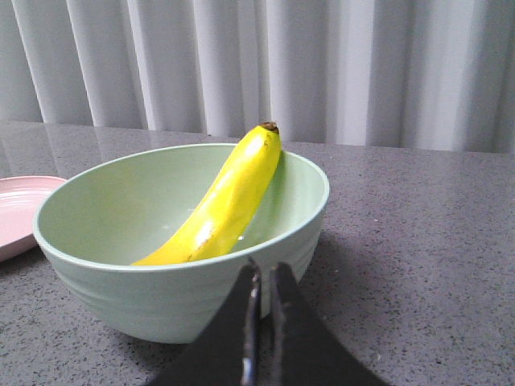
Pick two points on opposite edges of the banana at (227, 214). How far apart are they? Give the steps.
Physical span: about 4.2 cm
Edges: (205, 195), (244, 229)
Span in the image = sqrt((244 - 205)^2 + (229 - 195)^2) = 52 px
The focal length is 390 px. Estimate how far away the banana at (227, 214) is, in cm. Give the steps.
Depth = focal length * physical span / span in the image = 390 * 4.2 / 52 = 31.5 cm
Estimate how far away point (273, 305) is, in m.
0.092
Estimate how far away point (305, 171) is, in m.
0.312
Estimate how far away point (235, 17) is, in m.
0.677
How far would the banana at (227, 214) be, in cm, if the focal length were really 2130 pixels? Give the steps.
Depth = focal length * physical span / span in the image = 2130 * 4.2 / 52 = 172.0 cm
